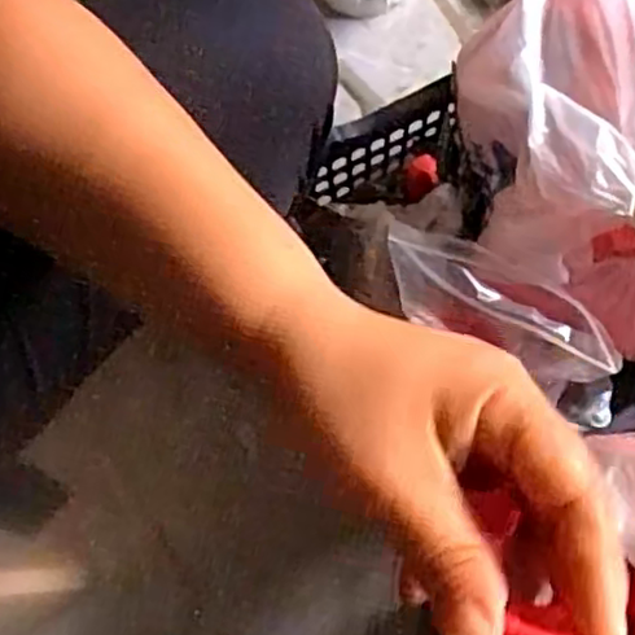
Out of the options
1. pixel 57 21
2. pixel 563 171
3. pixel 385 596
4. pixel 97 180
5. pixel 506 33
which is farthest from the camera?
pixel 385 596

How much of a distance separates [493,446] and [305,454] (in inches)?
23.34

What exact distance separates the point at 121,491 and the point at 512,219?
0.472 metres

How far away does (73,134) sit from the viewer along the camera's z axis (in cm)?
29.5

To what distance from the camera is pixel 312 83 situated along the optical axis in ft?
1.431

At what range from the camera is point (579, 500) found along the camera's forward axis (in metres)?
0.228

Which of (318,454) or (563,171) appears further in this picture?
(318,454)

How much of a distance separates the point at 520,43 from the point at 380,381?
402mm

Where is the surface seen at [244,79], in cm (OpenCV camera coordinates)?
(-4.0, -13.0, 44.4)

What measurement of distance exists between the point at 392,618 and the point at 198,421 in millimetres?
250

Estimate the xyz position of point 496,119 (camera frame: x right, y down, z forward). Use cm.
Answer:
(13.4, -14.8, 60.2)

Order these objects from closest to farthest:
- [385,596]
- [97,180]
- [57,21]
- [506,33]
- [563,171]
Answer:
[97,180], [57,21], [563,171], [506,33], [385,596]

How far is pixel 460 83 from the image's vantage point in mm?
644

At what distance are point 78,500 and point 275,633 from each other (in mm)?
216

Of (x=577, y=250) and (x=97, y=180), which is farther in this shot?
(x=577, y=250)

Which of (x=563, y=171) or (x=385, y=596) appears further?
(x=385, y=596)

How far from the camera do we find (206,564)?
2.691ft

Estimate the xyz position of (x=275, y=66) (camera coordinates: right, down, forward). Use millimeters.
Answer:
(-23, -135, 435)

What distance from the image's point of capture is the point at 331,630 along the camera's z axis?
807mm

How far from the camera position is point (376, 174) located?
776 mm

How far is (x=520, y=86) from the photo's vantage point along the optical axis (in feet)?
1.841

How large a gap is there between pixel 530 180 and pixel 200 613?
0.513m

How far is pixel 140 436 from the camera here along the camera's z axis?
817mm
